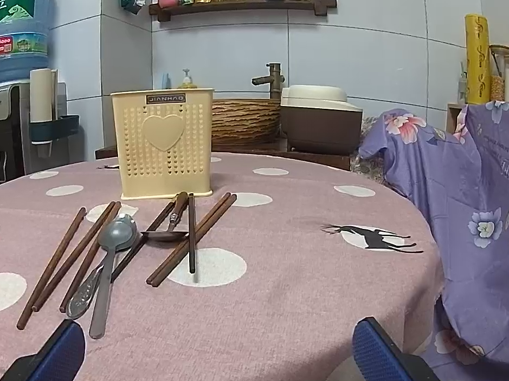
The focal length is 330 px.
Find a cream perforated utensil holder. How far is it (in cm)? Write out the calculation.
Pixel: (161, 127)
Endpoints: (117, 146), (210, 141)
Span in pixels = √((210 - 117)² + (146 - 141)²) = 93 px
Physical span ≈ 13.0 cm
Depth = focal length · physical span / span in pixels = 330 · 13.0 / 93 = 46.1 cm
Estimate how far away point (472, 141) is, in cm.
85.5
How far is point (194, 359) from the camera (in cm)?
17.8
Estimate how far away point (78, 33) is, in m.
0.96
